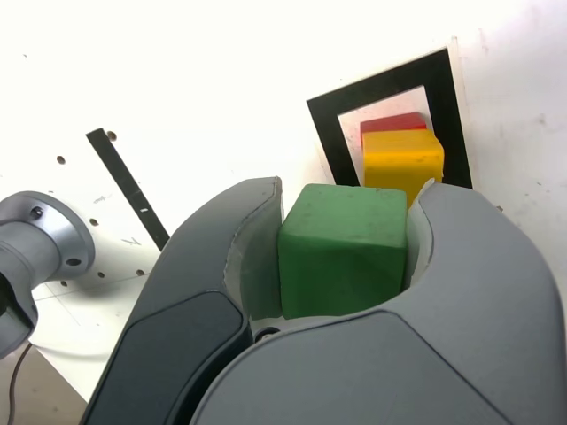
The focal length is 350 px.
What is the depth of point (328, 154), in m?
0.270
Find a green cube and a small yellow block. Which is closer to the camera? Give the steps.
Green cube: pixel (341, 238), depth ≈ 10.4 cm
Small yellow block: pixel (402, 158), depth ≈ 18.3 cm
Comparison: 10.4 < 18.3
Closer: green cube
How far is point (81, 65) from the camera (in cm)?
27.1
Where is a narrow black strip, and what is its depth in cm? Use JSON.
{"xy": [99, 141], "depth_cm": 30.0}
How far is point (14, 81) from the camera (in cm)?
28.7
